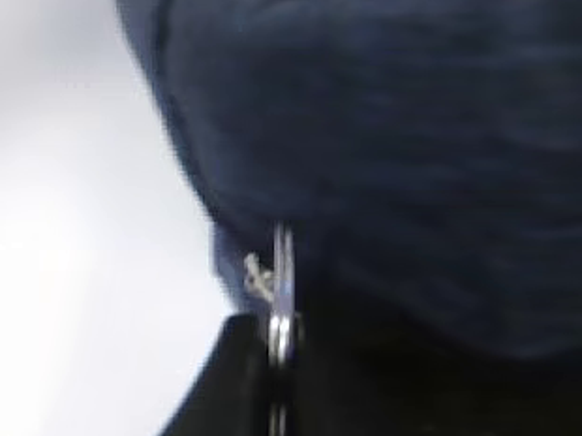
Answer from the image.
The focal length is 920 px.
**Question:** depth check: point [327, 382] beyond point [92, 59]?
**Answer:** no

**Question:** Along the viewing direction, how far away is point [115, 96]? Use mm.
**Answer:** around 277 mm

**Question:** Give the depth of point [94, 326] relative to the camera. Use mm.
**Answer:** around 284 mm

